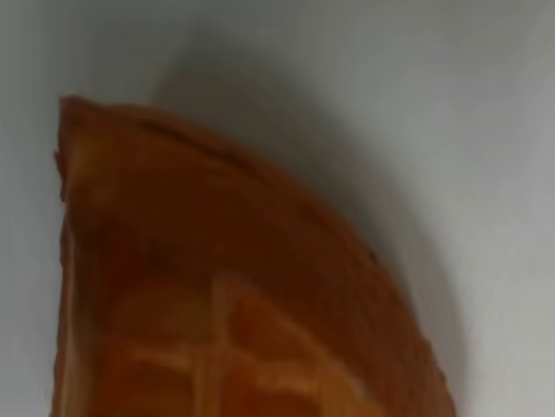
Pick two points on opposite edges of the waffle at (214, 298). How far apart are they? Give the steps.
True size ≈ 5.5 cm
Edge pixels: (62, 298), (400, 298)
Size in pixels = 400 - 62 = 338 px
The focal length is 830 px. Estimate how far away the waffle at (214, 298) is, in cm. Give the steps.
Depth = focal length * true size / size in pixels = 830 * 5.5 / 338 = 13.5 cm
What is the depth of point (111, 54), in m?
0.142
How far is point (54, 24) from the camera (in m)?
0.141
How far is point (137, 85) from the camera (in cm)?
14.4
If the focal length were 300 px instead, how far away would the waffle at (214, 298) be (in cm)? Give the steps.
Depth = focal length * true size / size in pixels = 300 * 5.5 / 338 = 4.9 cm
